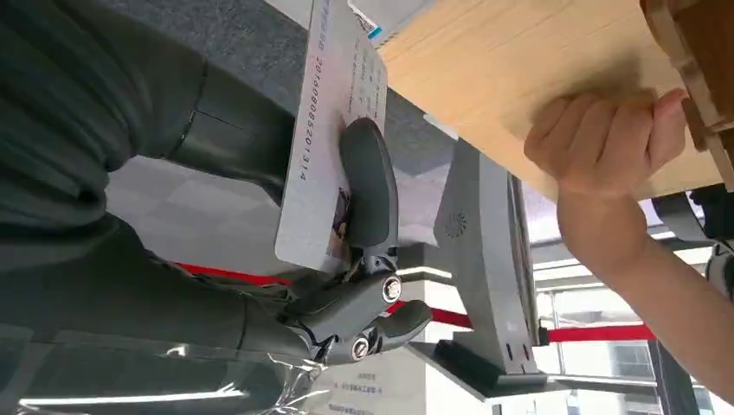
Find the difference in distance from the camera, pixel x=446, y=302 versus pixel x=668, y=23. Use cm. Leave out the unit.
Answer: 336.2
Order pixel x=260, y=81 and pixel x=642, y=131 by distance to the camera: which is closest?
Answer: pixel x=642, y=131
From the camera, how far is pixel x=268, y=238 (cm)? Leave out the unit.
Answer: 334.6
Pixel x=606, y=143 — depth (cm)? Leave out the unit.
Answer: 27.8
